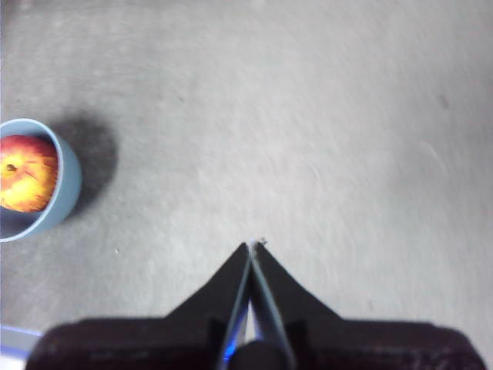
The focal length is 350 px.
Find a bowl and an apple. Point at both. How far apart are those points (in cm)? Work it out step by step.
Bowl: at (18, 225), depth: about 35.3 cm
Apple: at (28, 158), depth: about 32.8 cm
Gap across the image: about 7.1 cm
Depth gap = 35.3 - 32.8 = 2.5 cm
Distance = sqrt(gap across the image^2 + depth gap^2) = sqrt(7.1^2 + 2.5^2) = 7.5 cm
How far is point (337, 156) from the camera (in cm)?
31.7
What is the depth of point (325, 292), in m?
0.299
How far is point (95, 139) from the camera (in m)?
0.385
